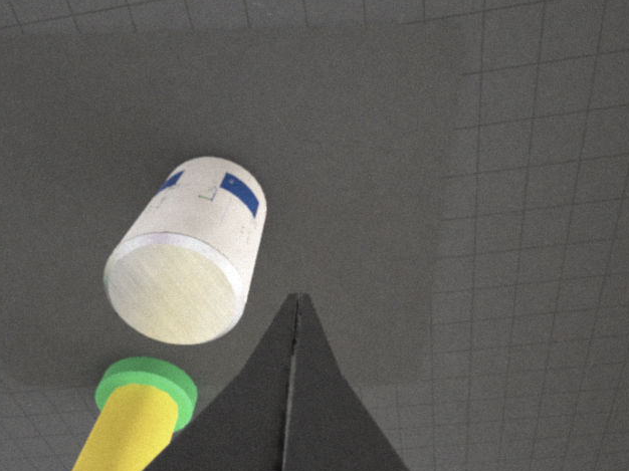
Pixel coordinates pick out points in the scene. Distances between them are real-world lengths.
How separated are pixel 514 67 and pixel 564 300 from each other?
200 millimetres

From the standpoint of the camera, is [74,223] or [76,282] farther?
[76,282]

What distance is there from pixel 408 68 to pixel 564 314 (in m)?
0.249

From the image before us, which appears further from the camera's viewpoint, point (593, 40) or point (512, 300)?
point (512, 300)

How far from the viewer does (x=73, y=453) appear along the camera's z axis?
488 millimetres

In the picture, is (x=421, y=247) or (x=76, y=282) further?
(x=76, y=282)

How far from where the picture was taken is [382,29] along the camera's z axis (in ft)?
0.868

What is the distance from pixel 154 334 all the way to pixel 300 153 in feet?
0.489

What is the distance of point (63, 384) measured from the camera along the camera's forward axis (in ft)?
1.406

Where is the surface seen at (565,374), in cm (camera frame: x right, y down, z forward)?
(23.2, 12.8, 41.2)

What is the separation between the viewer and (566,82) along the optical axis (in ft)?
0.918

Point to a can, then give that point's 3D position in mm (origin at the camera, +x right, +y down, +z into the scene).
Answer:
(190, 254), at (-61, 9, 217)

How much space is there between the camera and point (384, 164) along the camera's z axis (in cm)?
30.8

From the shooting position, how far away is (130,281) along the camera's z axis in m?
0.226

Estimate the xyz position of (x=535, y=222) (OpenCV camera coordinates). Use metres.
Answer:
(0.164, -0.010, 0.331)

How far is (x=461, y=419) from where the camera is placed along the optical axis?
1.467 ft

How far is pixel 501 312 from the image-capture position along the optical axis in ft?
1.233

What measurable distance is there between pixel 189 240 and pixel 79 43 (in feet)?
0.509
